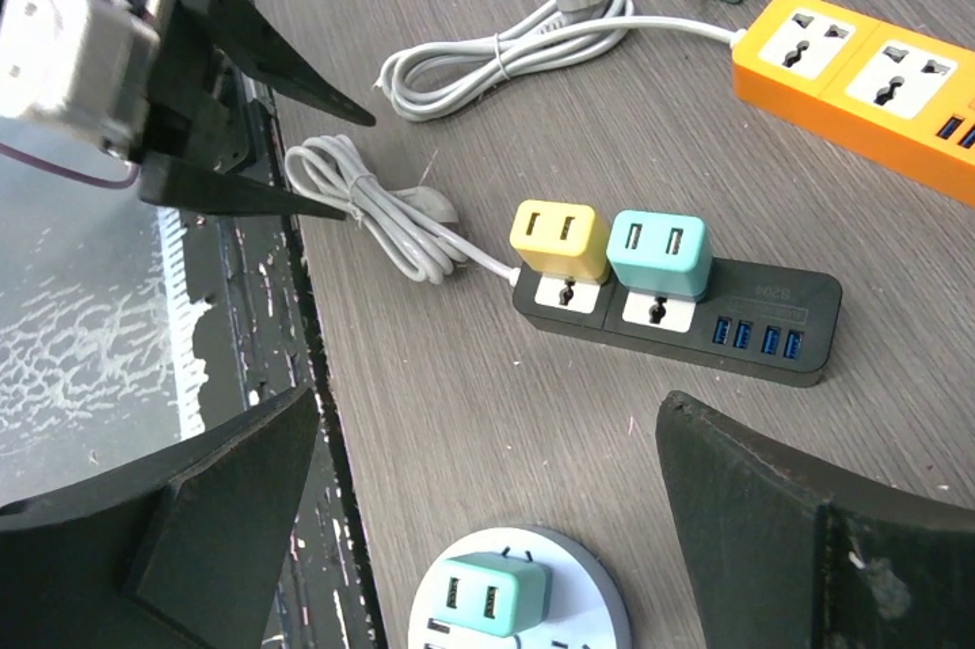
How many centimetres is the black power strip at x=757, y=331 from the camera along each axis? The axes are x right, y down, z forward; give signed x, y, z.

(12.2, -0.1, 27.0)

